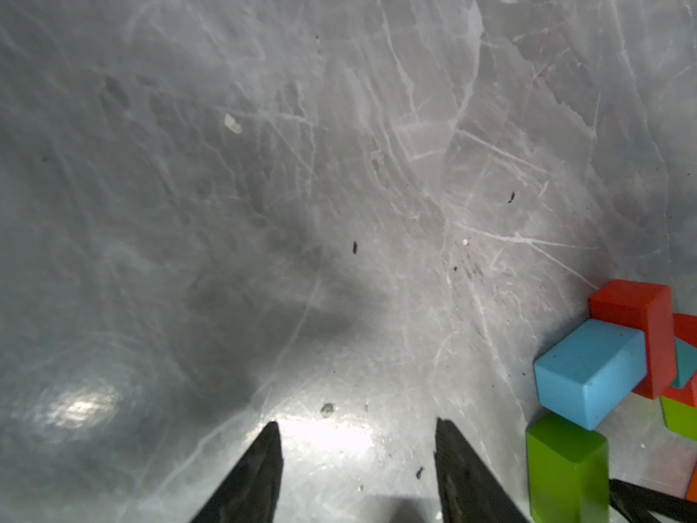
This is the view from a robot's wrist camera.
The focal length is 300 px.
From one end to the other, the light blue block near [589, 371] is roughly 2.5 in.
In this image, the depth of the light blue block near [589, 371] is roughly 6.1 in.
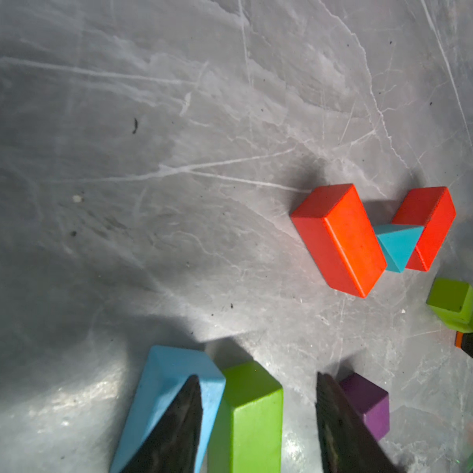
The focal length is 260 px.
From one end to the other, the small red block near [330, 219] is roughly 2.6 in.
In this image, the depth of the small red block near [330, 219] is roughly 5.5 in.
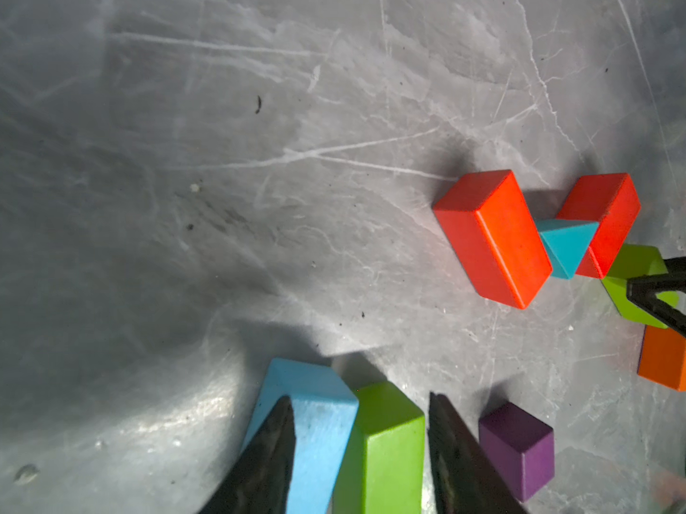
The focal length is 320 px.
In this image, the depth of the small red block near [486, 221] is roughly 5.6 in.
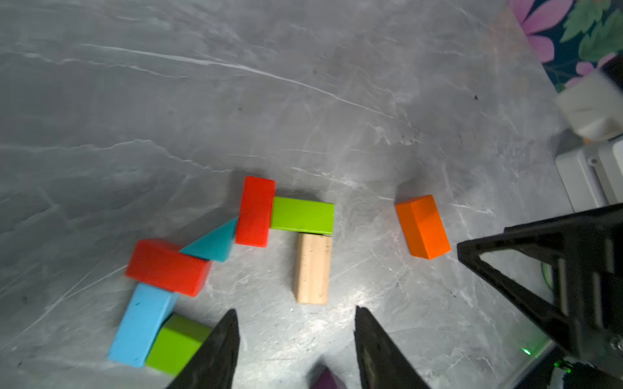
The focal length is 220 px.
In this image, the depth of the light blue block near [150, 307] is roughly 7.0 in.
